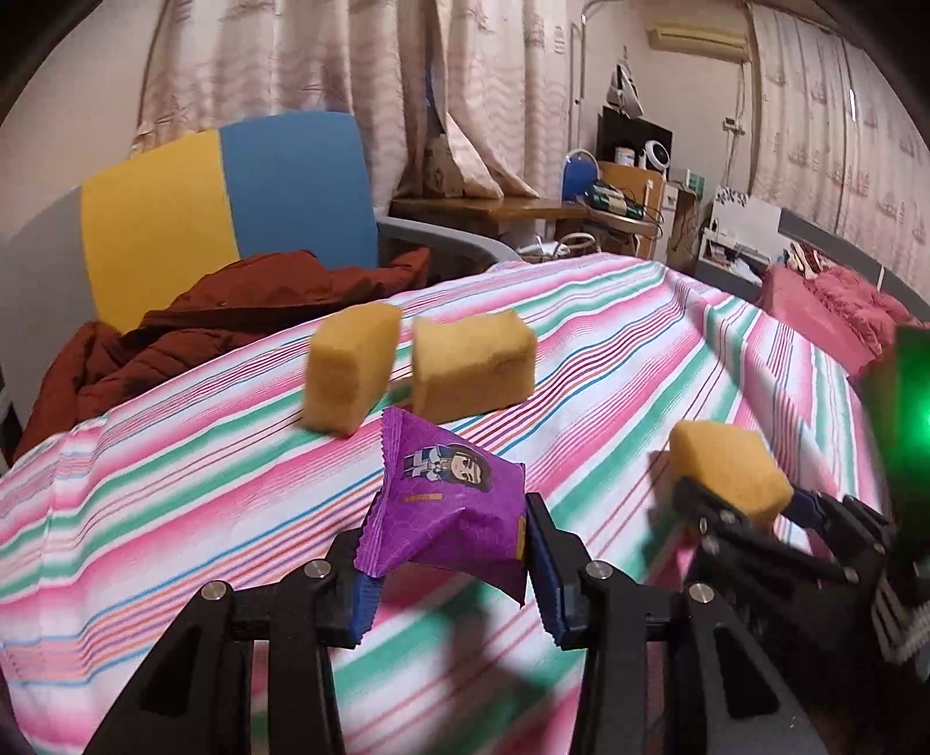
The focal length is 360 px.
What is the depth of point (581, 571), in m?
0.072
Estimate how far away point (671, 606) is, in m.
0.063
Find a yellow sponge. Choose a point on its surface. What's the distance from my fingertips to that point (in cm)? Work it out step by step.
Where the fingertips would meet: at (456, 499), depth ≈ 13.1 cm
Yellow sponge: at (353, 347), depth ≈ 17.6 cm
Ahead = object depth - fingertip depth = 17.6 - 13.1 = 4.5 cm
Right of the fingertips ≈ -5.3 cm
Down from the fingertips ≈ -6.5 cm
Distance = sqrt(ahead^2 + right^2 + down^2) = sqrt(4.5^2 + (-5.3)^2 + (-6.5)^2) = 9.5 cm
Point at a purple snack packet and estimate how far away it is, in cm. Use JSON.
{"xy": [450, 507], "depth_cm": 8.6}
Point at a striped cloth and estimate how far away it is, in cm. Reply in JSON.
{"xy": [201, 481], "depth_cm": 16.7}
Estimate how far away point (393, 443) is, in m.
0.105
